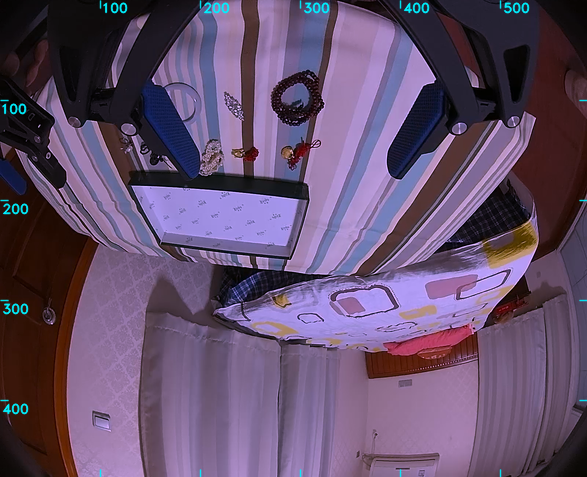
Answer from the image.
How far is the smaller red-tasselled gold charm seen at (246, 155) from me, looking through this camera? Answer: 31.4 centimeters.
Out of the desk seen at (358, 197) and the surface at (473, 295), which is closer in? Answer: The desk seen at (358, 197).
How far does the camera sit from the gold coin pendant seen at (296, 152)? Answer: 30.6 centimeters.
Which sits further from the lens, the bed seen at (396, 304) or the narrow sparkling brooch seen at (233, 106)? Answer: The bed.
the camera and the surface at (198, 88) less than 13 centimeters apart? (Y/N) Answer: N.
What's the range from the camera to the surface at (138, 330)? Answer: 79.4 centimeters.
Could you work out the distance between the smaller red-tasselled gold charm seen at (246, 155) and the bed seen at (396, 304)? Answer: 76.0 centimeters.
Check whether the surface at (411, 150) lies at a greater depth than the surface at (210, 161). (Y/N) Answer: N.
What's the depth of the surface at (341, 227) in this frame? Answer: 46.5 centimeters.
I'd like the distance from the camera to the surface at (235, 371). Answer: 99.4 centimeters.
